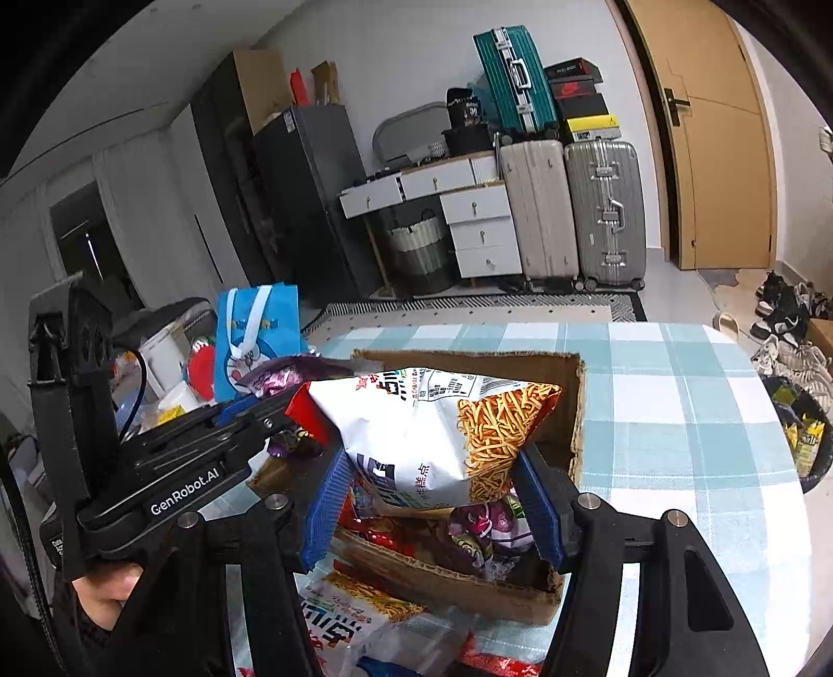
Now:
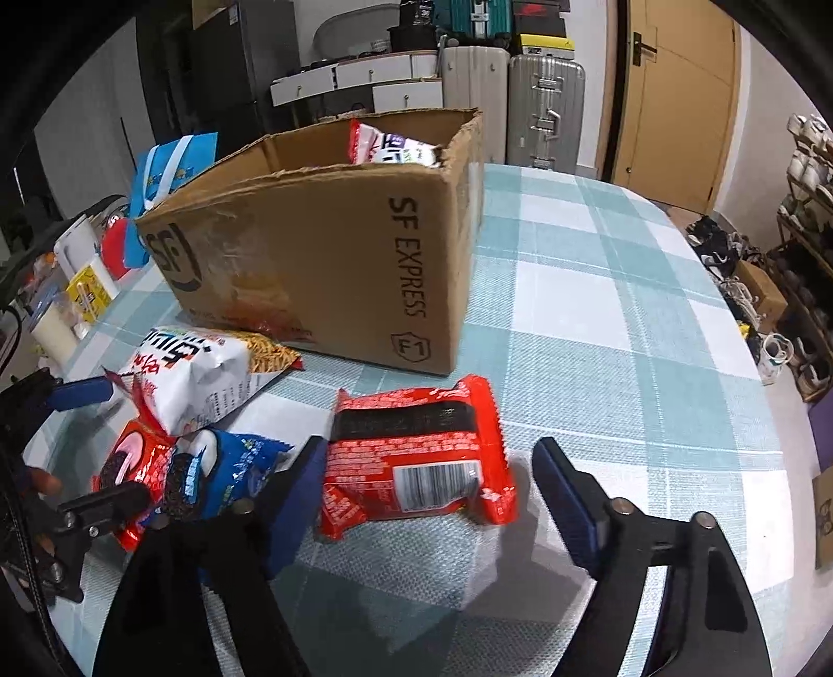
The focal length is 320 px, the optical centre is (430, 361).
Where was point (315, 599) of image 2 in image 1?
out of view
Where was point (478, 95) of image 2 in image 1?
[542, 195]
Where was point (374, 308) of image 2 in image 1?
[493, 610]
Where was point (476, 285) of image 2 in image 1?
hidden
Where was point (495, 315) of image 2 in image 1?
hidden
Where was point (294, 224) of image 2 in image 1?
[431, 581]
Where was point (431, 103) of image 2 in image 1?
[499, 210]
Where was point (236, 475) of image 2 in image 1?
out of view
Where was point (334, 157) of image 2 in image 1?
hidden
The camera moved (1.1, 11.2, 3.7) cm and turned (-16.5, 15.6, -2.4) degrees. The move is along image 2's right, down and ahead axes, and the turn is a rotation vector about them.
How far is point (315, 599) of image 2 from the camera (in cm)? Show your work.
Same point in image 1: out of view, so can't triangulate
Depth ≈ 9.4 cm
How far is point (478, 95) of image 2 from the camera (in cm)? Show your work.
Same point in image 1: (542, 195)
Lens distortion: too large to triangulate
Depth ≈ 106.6 cm
